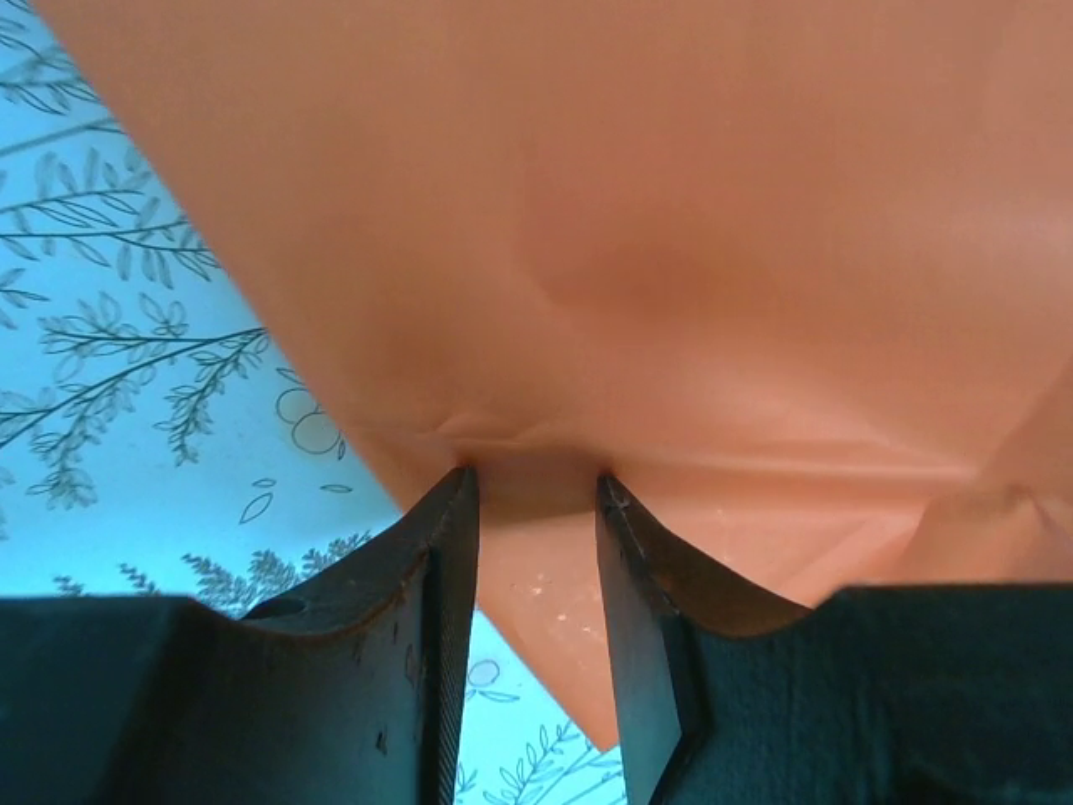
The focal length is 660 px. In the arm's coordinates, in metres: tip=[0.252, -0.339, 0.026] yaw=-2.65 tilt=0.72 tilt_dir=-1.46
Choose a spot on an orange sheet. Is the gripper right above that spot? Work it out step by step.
Orange sheet: at (731, 252)
Spot straight below the gripper: (525, 476)
Gap right in the picture ≈ 0.048 m
Gap up in the picture ≈ 0.051 m
Picture right, in the arm's axes = (cos(yaw), sin(yaw)) = (cos(-2.65), sin(-2.65)) = (-0.882, -0.472)
Picture up, in the arm's axes = (-sin(yaw), cos(yaw)) = (0.472, -0.882)
Move = gap right × picture right + gap up × picture up = 0.048 × (-0.882, -0.472) + 0.051 × (0.472, -0.882) = (-0.018, -0.068) m
Target = tip + move = (0.252, -0.339) + (-0.018, -0.068) = (0.234, -0.407) m
Distance to move = √((-0.018)² + (-0.068)²) = 0.070 m
Lined up (within 0.02 m)? 0.070 ≥ 0.02, so no
